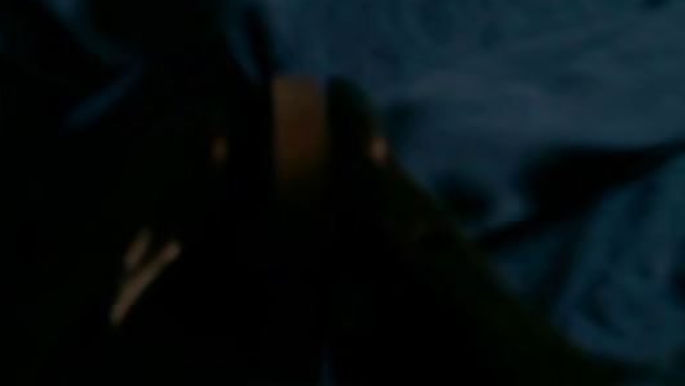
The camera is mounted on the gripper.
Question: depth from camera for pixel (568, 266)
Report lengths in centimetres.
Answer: 22.4 cm

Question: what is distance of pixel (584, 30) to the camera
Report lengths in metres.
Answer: 0.258 m

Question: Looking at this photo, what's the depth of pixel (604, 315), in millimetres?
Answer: 223 mm

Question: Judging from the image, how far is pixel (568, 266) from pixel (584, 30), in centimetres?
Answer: 8.8 cm

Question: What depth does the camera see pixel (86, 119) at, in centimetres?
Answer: 17.0 cm

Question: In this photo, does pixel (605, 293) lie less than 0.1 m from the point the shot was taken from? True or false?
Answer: false

